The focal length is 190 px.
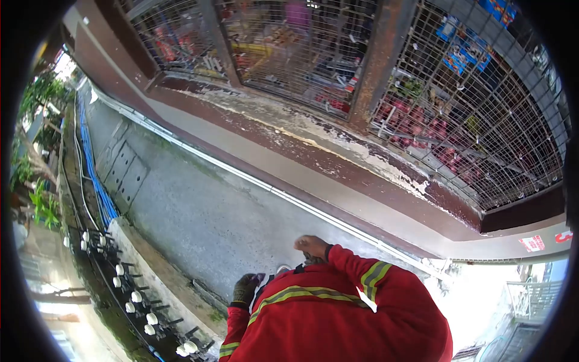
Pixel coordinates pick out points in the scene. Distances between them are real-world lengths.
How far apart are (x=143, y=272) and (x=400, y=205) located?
1973 mm

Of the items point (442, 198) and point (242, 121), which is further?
point (242, 121)

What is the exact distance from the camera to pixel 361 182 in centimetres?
54.0

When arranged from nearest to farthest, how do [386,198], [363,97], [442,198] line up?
[363,97]
[442,198]
[386,198]

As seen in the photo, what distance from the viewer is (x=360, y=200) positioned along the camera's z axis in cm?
95.7

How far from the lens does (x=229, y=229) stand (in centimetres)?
146.1

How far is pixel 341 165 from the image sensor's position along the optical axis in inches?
20.20

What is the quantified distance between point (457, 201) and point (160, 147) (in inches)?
98.20

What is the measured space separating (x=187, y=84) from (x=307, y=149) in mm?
558

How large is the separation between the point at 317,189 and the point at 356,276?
631 mm

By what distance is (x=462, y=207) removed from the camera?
393 millimetres

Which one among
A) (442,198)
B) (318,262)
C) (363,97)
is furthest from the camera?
(318,262)

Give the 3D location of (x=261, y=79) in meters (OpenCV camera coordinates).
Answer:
(-0.098, -0.303, 0.467)

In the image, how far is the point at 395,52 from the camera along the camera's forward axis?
8.24 inches

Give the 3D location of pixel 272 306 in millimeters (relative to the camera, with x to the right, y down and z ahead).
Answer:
(-51, 270, 343)

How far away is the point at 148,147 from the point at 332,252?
8.061 ft

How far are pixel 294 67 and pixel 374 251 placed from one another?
51.66 inches

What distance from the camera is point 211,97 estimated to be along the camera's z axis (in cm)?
53.1

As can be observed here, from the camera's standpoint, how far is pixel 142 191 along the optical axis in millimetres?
1623

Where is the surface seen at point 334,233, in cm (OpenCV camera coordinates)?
(28.6, 36.4, 131.5)

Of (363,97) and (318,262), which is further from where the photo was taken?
(318,262)

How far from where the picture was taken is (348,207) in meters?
1.008
